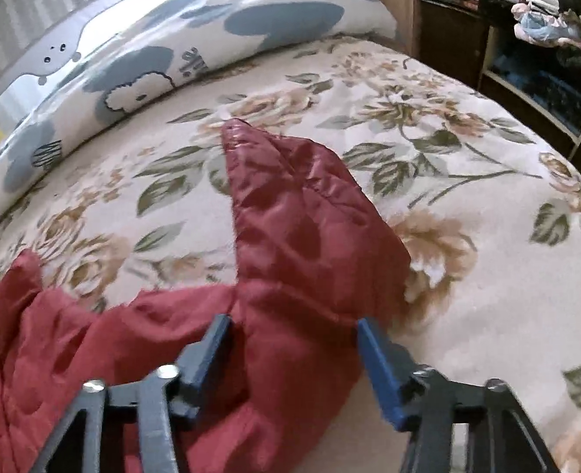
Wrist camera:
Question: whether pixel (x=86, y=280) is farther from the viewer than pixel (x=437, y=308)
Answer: yes

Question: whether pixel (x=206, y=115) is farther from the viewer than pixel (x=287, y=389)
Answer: yes

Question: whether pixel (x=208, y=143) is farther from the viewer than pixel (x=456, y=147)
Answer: yes

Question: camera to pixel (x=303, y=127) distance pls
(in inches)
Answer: around 12.5 inches

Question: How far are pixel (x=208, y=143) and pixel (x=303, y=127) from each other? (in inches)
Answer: around 5.0 inches

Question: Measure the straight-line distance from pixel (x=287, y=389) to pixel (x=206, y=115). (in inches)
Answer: around 16.2 inches

